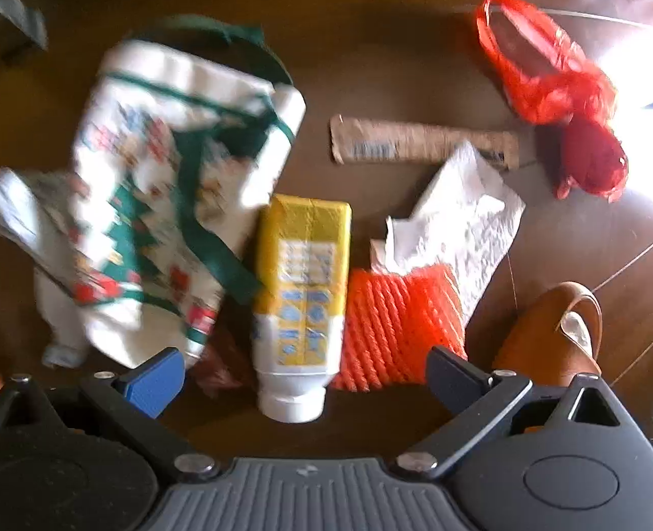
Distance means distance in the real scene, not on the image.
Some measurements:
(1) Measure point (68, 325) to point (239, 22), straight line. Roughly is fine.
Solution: 9 inches
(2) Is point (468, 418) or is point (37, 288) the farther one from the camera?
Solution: Point (37, 288)
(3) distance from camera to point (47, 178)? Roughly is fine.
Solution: 8 inches
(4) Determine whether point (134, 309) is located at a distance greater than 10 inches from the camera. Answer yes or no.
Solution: No
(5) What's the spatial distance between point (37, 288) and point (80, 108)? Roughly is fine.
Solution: 5 inches
